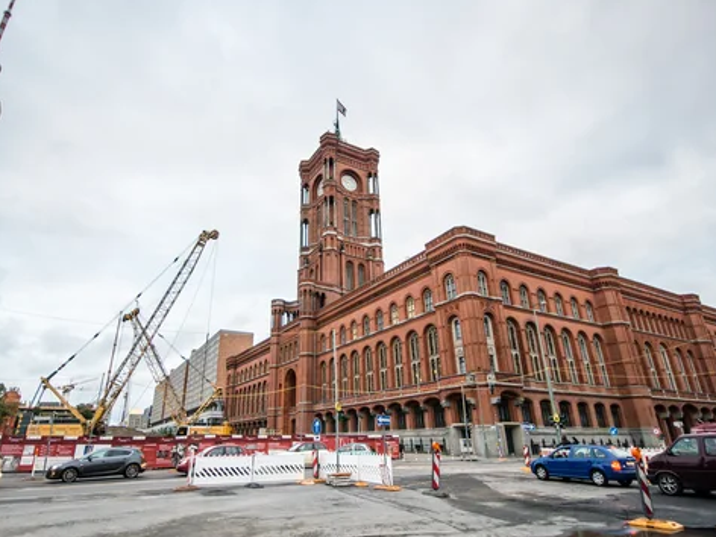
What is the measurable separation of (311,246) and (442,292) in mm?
34010

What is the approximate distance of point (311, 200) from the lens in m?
74.9

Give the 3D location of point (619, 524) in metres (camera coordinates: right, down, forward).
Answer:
(5.24, 5.15, 8.98)

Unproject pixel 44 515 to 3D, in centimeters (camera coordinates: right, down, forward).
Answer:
(-735, 579, 963)

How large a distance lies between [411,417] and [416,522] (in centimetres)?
3350

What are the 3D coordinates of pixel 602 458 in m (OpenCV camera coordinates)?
(8.53, 6.68, 15.59)

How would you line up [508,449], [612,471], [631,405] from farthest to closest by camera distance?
1. [631,405]
2. [508,449]
3. [612,471]

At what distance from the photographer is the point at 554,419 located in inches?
1233

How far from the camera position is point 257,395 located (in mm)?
71415

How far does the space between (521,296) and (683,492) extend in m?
30.5

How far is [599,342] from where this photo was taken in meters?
47.4

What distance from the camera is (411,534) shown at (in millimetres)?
7863

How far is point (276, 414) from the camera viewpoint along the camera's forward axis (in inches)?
2442

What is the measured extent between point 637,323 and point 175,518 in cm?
5556

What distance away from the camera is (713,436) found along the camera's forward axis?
12.1 metres

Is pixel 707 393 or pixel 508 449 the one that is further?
pixel 707 393

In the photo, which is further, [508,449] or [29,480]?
[508,449]

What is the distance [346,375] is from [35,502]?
4158 cm

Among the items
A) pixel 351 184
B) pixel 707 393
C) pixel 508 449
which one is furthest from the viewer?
pixel 351 184

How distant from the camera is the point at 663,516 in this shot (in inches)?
385

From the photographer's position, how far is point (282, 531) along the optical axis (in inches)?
315

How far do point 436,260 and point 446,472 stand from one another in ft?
73.3

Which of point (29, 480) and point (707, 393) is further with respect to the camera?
point (707, 393)
